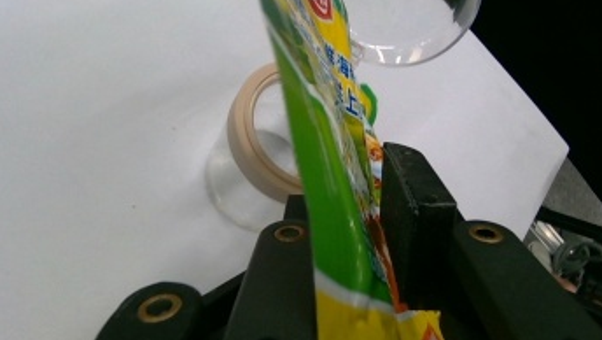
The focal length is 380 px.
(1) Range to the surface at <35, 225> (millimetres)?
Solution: The depth is 221 millimetres.
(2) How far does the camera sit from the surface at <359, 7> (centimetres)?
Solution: 20.1 centimetres.
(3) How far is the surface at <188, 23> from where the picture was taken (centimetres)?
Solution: I'd say 29.8 centimetres.
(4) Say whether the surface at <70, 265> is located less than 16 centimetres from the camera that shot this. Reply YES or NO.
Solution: NO
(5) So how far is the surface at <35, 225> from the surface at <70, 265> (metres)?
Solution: I get 0.030 metres.
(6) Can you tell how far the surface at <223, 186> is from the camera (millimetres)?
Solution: 267 millimetres.
